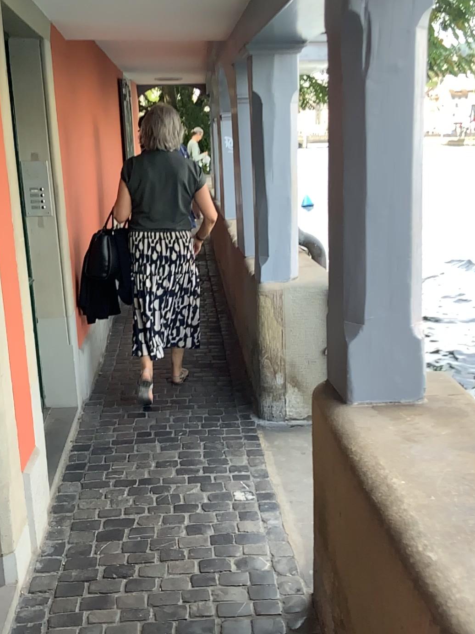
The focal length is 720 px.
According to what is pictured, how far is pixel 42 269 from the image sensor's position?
3.73 meters

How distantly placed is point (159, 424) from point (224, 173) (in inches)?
66.3

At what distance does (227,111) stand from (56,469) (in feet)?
8.06

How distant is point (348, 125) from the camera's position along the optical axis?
6.07 ft

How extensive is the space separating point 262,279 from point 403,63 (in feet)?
7.19

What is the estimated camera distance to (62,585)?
8.02 ft

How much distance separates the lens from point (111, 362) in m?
4.58

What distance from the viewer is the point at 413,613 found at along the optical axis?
1.26 metres

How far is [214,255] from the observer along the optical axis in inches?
171

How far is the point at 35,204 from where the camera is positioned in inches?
142

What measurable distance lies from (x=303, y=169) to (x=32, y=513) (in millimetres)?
2058

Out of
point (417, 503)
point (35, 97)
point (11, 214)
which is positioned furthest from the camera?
point (35, 97)

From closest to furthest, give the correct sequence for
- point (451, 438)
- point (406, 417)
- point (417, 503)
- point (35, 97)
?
point (417, 503) < point (451, 438) < point (406, 417) < point (35, 97)

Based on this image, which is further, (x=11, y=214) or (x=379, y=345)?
(x=11, y=214)

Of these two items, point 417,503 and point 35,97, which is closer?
point 417,503

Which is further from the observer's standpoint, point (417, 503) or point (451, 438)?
point (451, 438)

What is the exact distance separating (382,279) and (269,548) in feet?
4.08

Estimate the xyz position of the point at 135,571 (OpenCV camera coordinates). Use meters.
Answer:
(-0.36, 0.89, 2.51)

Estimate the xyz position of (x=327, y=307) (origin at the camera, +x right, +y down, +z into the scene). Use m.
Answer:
(0.25, -0.03, 2.00)

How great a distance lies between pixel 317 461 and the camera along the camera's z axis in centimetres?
194

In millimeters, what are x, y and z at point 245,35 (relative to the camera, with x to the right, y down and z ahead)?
(38, -1370, 3555)

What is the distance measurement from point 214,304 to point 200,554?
6.80 ft

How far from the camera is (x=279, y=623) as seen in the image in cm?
222
